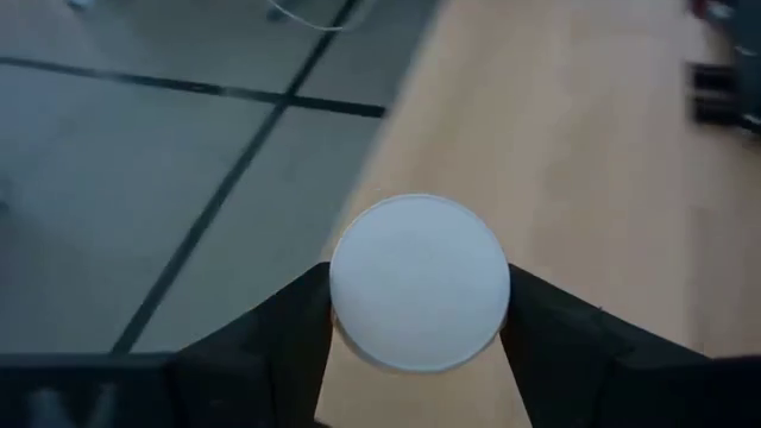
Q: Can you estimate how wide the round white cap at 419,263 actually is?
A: 43 millimeters
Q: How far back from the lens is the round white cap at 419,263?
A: 93 millimeters
